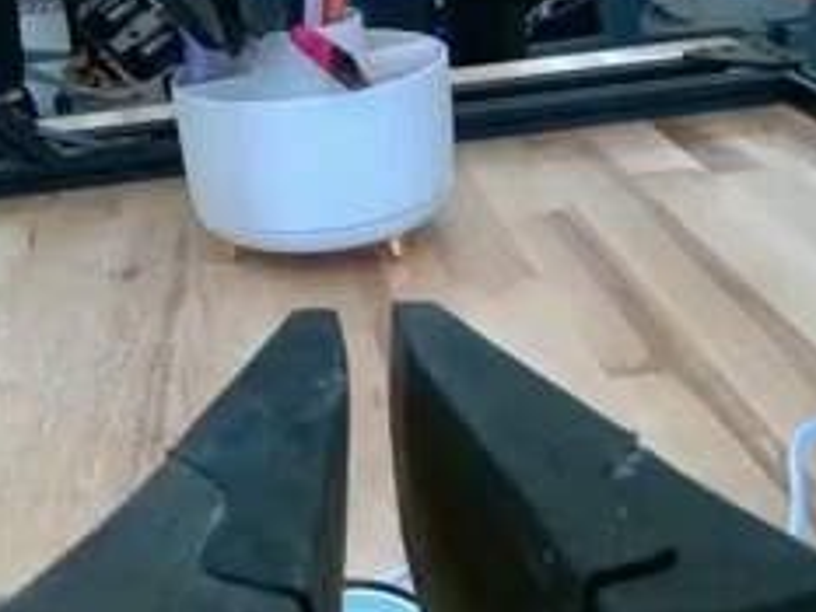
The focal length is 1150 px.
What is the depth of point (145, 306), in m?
0.579
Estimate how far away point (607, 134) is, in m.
0.740
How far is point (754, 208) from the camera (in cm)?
60.3
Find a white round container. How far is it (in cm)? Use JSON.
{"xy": [320, 162], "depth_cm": 56.6}
